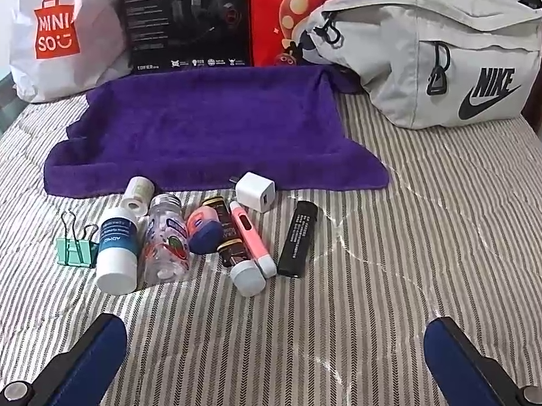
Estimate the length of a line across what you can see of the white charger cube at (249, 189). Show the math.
Physical size ≈ 4.0 cm
Endpoints: (236, 184), (274, 200)
Apparent size = √((274 - 236)² + (200 - 184)²) = 41 px
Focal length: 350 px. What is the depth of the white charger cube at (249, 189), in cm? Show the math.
Depth = focal length · physical size / apparent size = 350 · 4.0 / 41 = 34.1 cm
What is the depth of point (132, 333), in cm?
25.4
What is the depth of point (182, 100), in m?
0.470
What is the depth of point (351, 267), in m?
0.295
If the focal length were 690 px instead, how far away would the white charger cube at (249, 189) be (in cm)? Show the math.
Depth = focal length · physical size / apparent size = 690 · 4.0 / 41 = 67.3 cm
